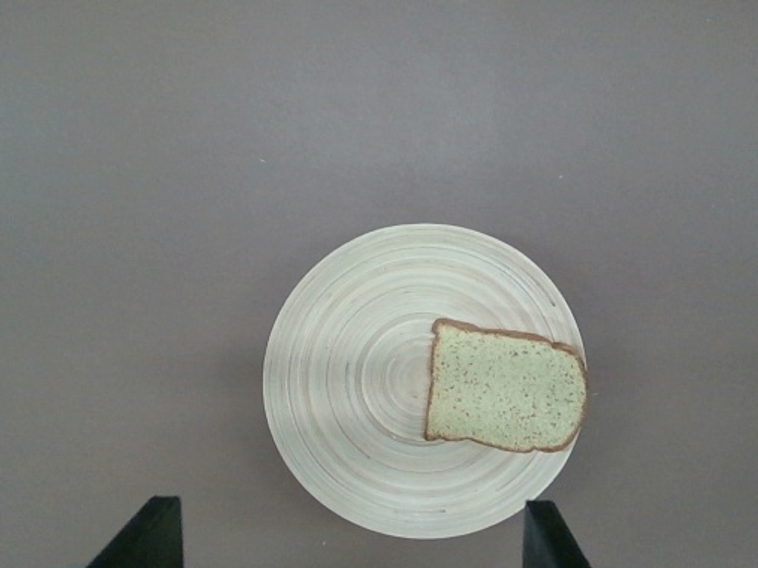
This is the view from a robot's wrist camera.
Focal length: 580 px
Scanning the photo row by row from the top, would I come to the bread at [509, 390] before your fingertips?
Yes.
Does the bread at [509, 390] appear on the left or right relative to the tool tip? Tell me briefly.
Right.
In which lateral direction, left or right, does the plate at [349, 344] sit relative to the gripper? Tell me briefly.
I'm going with left.
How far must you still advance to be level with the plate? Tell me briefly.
That'd be 15.2 in.
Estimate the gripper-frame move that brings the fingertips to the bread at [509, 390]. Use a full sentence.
Shift 4.5 in to the right, 2.3 in down and 13.9 in forward.
